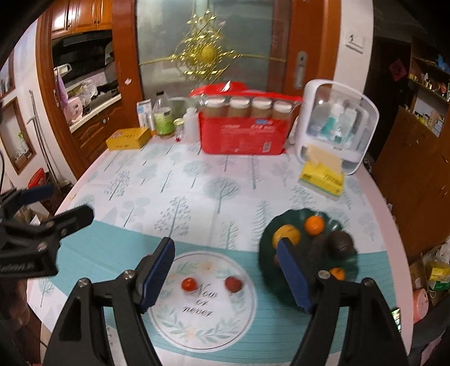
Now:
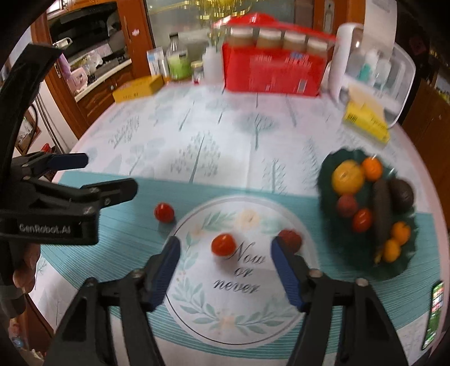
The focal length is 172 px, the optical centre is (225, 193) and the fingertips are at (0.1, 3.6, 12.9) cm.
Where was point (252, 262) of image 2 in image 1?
[208, 296]
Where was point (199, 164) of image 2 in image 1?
[175, 225]
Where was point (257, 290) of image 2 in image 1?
[211, 314]
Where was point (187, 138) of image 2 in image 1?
[167, 201]
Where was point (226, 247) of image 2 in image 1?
[191, 286]
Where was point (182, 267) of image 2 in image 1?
[163, 297]
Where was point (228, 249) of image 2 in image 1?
[192, 287]
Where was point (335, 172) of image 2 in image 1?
[276, 233]
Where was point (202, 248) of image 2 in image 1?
[176, 286]
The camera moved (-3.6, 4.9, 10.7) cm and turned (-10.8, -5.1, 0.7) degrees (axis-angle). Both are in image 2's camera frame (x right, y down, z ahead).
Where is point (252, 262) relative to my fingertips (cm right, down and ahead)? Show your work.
Match in image 1: (208, 296)
Lens distortion: too large to triangulate
Depth by eye: about 19.3 cm
Right of the camera: about 3.2 cm
Down from the camera: about 8.2 cm
Offset = (right, down, depth) - fingertips = (3.2, 8.2, 19.3) - (0.1, 3.6, 12.9) = (3.1, 4.6, 6.4) cm
Is that point where the fingertips would close? no
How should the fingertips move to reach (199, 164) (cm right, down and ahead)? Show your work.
Match in image 1: (175, 225)
Lens distortion: too large to triangulate
Depth by eye: about 28.0 cm
Right of the camera: about -4.4 cm
Down from the camera: about -4.8 cm
Offset = (right, down, depth) - fingertips = (-4.4, -4.8, 28.0) - (0.1, 3.6, 12.9) = (-4.5, -8.4, 15.1) cm
Is that point where the fingertips would close? no
